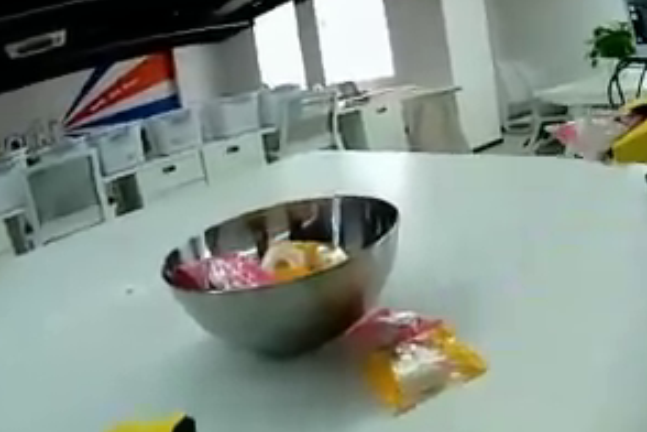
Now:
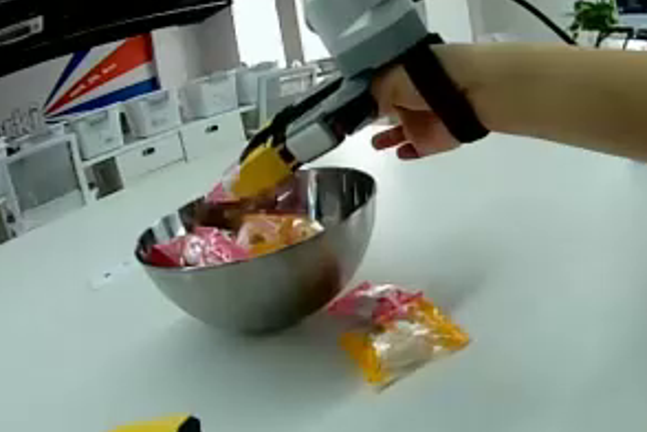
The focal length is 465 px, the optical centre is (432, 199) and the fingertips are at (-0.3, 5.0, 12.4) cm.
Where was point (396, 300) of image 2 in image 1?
[416, 327]
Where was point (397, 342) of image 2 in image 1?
[416, 368]
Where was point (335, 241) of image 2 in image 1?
[358, 268]
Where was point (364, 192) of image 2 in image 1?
[386, 221]
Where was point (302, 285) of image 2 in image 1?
[325, 311]
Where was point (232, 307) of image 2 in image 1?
[255, 329]
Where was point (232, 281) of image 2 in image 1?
[256, 304]
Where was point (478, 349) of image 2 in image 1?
[495, 376]
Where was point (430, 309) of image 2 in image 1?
[448, 337]
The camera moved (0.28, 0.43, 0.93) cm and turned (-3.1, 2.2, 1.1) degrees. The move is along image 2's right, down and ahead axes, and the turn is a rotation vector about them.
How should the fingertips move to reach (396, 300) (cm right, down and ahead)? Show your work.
Same point in image 1: (416, 327)
Lens distortion: small
Corrected for the turn = (416, 327) rotated by (3.1, -2.2, -1.1) degrees = (401, 301)
Shift in x = 401 - 396 = 5 px, too small to triangulate
Depth by eye ≈ 32.7 cm
Right of the camera = (x - centre x) * depth / focal length = (396 - 432) * 32.7 / 465 = -2.5 cm
Down from the camera = (y - centre y) * depth / focal length = (300 - 199) * 32.7 / 465 = 7.1 cm
Offset = (right, down, depth) - fingertips = (-2.5, 7.1, 32.7) - (-0.3, 5.0, 12.4) = (-2.2, 2.1, 20.3) cm
Is that point where the fingertips would close? no
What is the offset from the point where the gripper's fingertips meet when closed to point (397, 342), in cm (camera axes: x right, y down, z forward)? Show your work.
Same point in image 1: (416, 368)
Lens distortion: small
Corrected for the turn = (416, 368) rotated by (3.1, -2.2, -1.1) degrees = (401, 341)
Shift in x = 401 - 397 = 4 px, too small to triangulate
Depth by eye ≈ 28.3 cm
Right of the camera ≈ -2.3 cm
Down from the camera ≈ 9.0 cm
Offset = (right, down, depth) - fingertips = (-2.3, 9.0, 28.3) - (-0.3, 5.0, 12.4) = (-2.0, 4.0, 15.9) cm
Is that point where the fingertips would close? no
